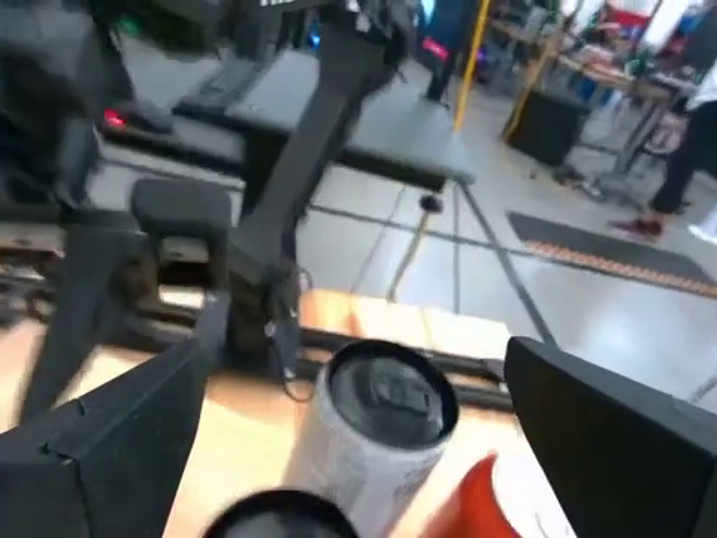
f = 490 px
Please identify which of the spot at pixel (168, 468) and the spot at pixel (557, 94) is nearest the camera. the spot at pixel (168, 468)
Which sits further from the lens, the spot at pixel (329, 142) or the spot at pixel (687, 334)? the spot at pixel (687, 334)
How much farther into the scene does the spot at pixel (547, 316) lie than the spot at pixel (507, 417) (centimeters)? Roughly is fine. 179 centimetres
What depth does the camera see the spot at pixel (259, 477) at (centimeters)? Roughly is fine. 31 centimetres
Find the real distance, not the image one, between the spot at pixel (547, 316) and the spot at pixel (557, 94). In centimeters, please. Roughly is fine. 242 centimetres
